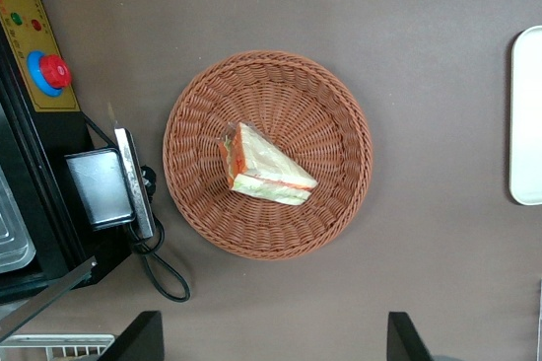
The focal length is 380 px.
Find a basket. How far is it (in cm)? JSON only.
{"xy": [279, 91], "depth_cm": 54.9}
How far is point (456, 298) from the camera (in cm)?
64.3
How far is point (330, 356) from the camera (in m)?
0.666
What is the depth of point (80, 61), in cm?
55.1
